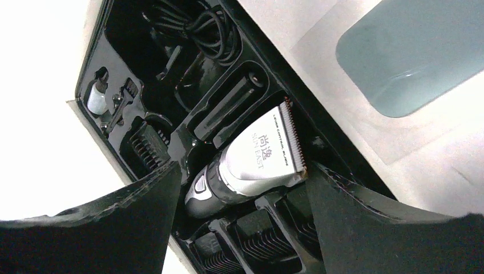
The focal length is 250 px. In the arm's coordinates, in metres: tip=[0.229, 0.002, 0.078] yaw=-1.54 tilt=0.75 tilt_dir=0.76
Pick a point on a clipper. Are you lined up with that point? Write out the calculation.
Clipper: pixel (259, 157)
Spot straight below the gripper: (243, 166)
Gap right in the picture ≈ 0.013 m
Gap up in the picture ≈ 0.011 m
Picture right, in the arm's axes = (cos(yaw), sin(yaw)) = (cos(-1.54), sin(-1.54)) = (0.031, -1.000)
Picture up, in the arm's axes = (-sin(yaw), cos(yaw)) = (1.000, 0.031)
Move = gap right × picture right + gap up × picture up = 0.013 × (0.031, -1.000) + 0.011 × (1.000, 0.031) = (0.011, -0.013) m
Goal = tip + move = (0.229, 0.002) + (0.011, -0.013) = (0.240, -0.011) m
Distance to move = √(0.011² + (-0.013)²) = 0.017 m
Lined up (within 0.02 m)? 0.017 < 0.02, so yes
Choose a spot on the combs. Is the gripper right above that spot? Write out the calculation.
Combs: pixel (251, 234)
Spot straight below the gripper: (243, 166)
Gap right in the picture ≈ -0.006 m, ignoring height (the point only appears right of the landing spot because of the viewpoint)
Gap up in the picture ≈ -0.071 m
Picture right, in the arm's axes = (cos(yaw), sin(yaw)) = (cos(-1.54), sin(-1.54)) = (0.031, -1.000)
Picture up, in the arm's axes = (-sin(yaw), cos(yaw)) = (1.000, 0.031)
Move = gap right × picture right + gap up × picture up = -0.006 × (0.031, -1.000) + (-0.071) × (1.000, 0.031) = (-0.071, 0.004) m
Goal = tip + move = (0.229, 0.002) + (-0.071, 0.004) = (0.158, 0.006) m
Distance to move = √((-0.071)² + 0.004²) = 0.071 m
Lined up (within 0.02 m)? 0.071 ≥ 0.02, so no
